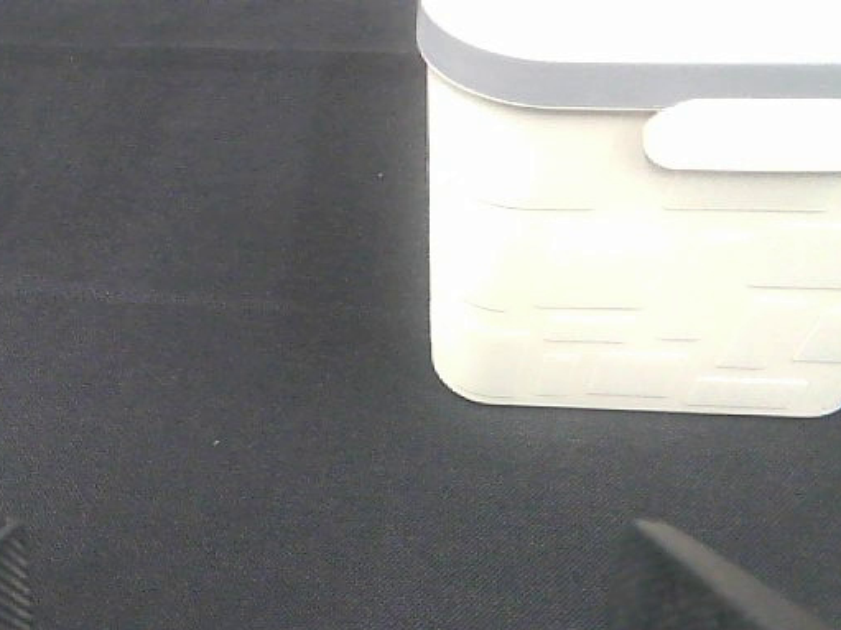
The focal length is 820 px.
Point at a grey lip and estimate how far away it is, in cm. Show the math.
Pixel: (534, 83)
Opposite edges: (420, 49), (791, 98)
Size in the image = sqrt((791 - 420)^2 + (98 - 49)^2) = 374 px
Physical size ≈ 12.0 cm
Depth = focal length * physical size / size in the image = 820 * 12.0 / 374 = 26.3 cm
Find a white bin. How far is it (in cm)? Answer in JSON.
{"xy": [639, 157], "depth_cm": 29.1}
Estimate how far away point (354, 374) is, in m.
0.446
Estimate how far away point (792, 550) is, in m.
0.372
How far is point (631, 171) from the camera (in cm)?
29.6
